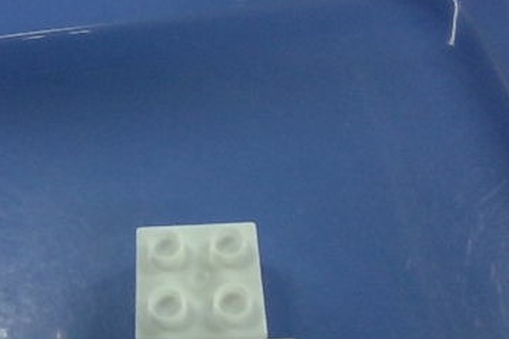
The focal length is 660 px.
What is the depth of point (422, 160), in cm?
20.8
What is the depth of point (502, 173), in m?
0.205
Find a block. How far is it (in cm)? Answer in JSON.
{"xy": [198, 272], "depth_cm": 16.8}
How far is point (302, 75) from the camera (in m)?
0.230
